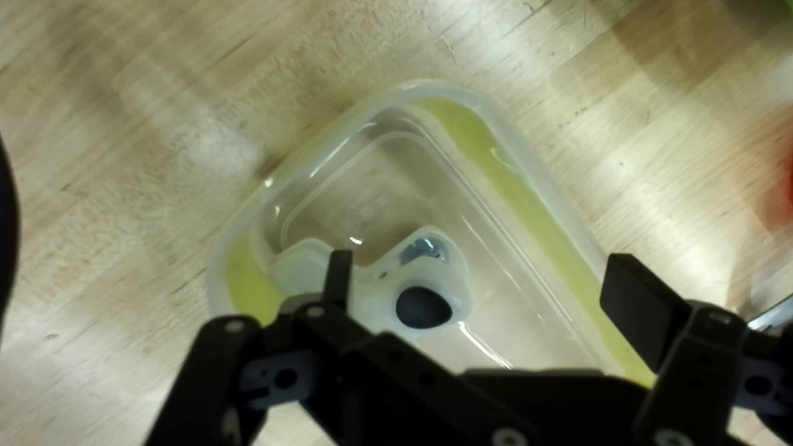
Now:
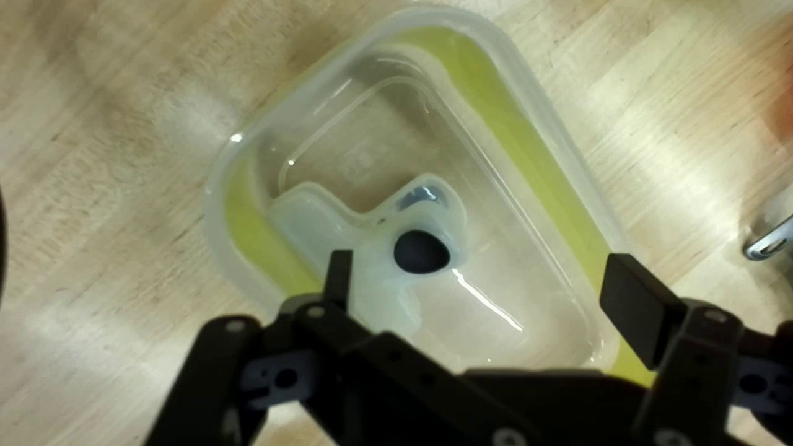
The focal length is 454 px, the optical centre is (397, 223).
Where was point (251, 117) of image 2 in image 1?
[262, 178]
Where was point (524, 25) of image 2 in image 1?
[531, 109]
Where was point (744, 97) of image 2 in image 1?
[736, 187]
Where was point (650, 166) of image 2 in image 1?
[643, 247]
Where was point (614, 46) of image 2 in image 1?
[615, 134]
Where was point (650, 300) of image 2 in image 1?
on the gripper
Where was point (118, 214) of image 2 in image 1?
[119, 264]
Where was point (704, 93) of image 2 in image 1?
[697, 182]
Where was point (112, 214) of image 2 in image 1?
[113, 264]
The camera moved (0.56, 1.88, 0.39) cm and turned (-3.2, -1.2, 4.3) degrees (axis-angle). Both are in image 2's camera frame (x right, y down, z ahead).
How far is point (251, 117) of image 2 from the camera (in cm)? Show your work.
Match in image 1: (262, 178)
Lens distortion: small
Without the rotation = (262, 178) rotated by (3.2, 1.2, -4.3) degrees = (268, 163)
Shift in y = 163 − 117 = 46 px
Pixels from centre = 163 − 223 = -60 px
Depth = (focal length × move down − pixels from centre × move ahead) / shift = (454 × 1.88 − (-60) × 0.39) / 46 = (853.52 − (-23.4)) / 46 = 876.92 / 46 = 19.1 cm
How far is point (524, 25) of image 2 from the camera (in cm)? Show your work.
Match in image 1: (531, 109)
Lens distortion: small
Without the rotation = (531, 109) rotated by (3.2, 1.2, -4.3) degrees = (534, 70)
Shift in y = 70 − 25 = 45 px
Pixels from centre = 70 − 223 = -153 px
Depth = (focal length × move down − pixels from centre × move ahead) / shift = (454 × 1.88 − (-153) × 0.39) / 45 = (853.52 − (-59.67)) / 45 = 913.19 / 45 = 20.3 cm
